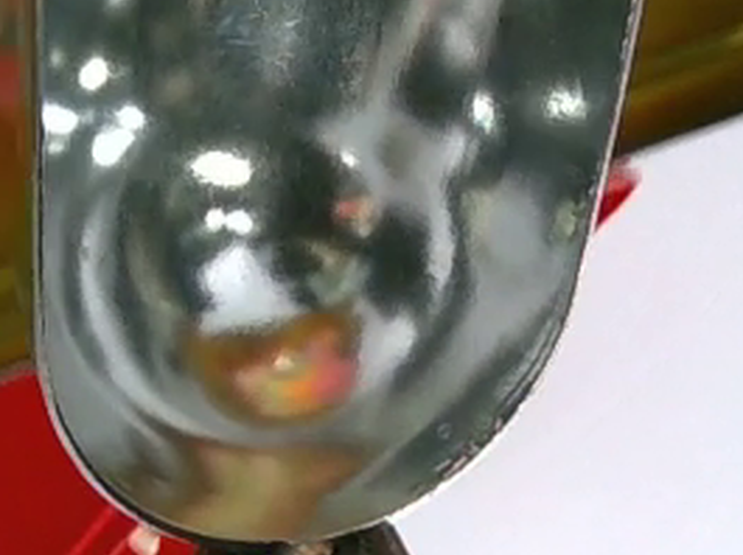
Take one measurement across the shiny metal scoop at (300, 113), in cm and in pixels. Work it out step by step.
Physical size ≈ 6.3 cm
Endpoints: (43, 113), (615, 113)
Size in the image = 615 - 43 = 572 px
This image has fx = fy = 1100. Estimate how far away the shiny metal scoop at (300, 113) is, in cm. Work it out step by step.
Distance = focal length * physical size / size in the image = 1100 * 6.3 / 572 = 12.1 cm
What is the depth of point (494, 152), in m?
0.122
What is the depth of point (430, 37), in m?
0.119
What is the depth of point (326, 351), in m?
0.122
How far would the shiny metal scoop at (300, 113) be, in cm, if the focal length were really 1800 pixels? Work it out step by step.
Distance = focal length * physical size / size in the image = 1800 * 6.3 / 572 = 19.8 cm
